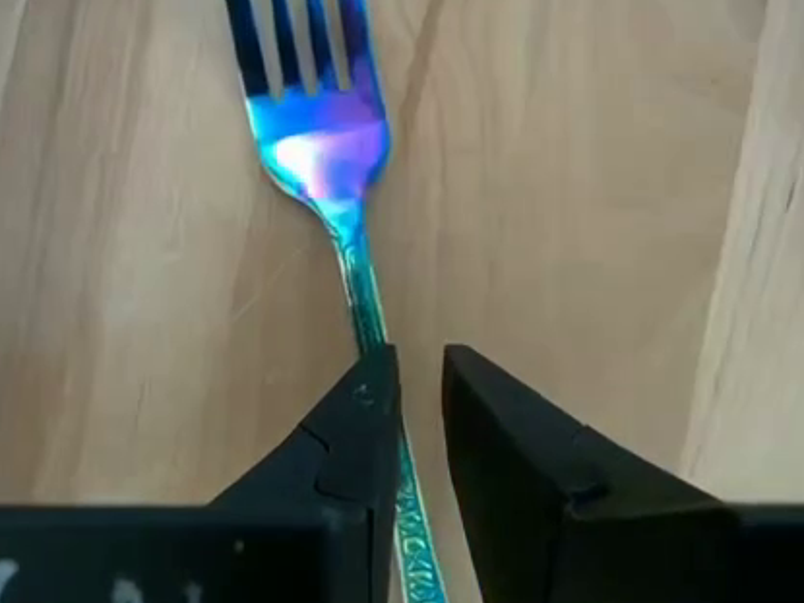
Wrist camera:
> To point the jaws dead-on at the fork seen at 318,128, how much should they move horizontally and vertically in the tool frame?
1.8 centimetres to the left, 4.1 centimetres up.
> How far does the hand need to go straight ahead to be even with the fork seen at 318,128?
2.0 centimetres.
